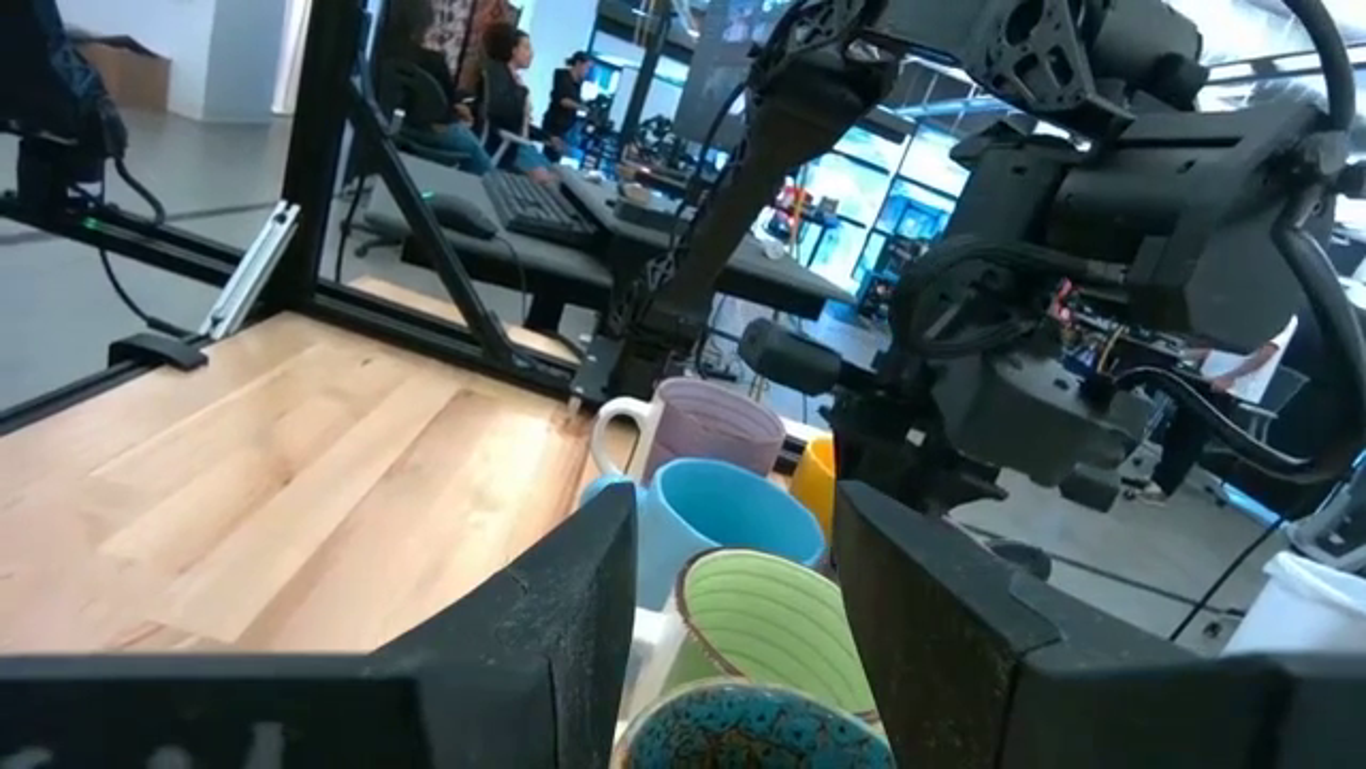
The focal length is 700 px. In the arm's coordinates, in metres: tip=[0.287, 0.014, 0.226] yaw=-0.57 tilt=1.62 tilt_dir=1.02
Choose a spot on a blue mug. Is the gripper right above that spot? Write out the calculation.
Blue mug: at (709, 505)
Where the gripper would land: below the picture
Error right in the picture ≈ 0.048 m
Error up in the picture ≈ 0.231 m
Picture right, in the arm's axes = (cos(yaw), sin(yaw)) = (cos(-0.57), sin(-0.57)) = (0.842, -0.540)
Picture up, in the arm's axes = (-sin(yaw), cos(yaw)) = (0.540, 0.842)
Move = error right × picture right + error up × picture up = 0.048 × (0.842, -0.540) + 0.231 × (0.540, 0.842) = (0.165, 0.169) m
New position = tip + move = (0.287, 0.014) + (0.165, 0.169) = (0.452, 0.183) m
Distance to move = √(0.165² + 0.169²) = 0.236 m
Lined up (within 0.02 m)? 0.236 ≥ 0.02, so no
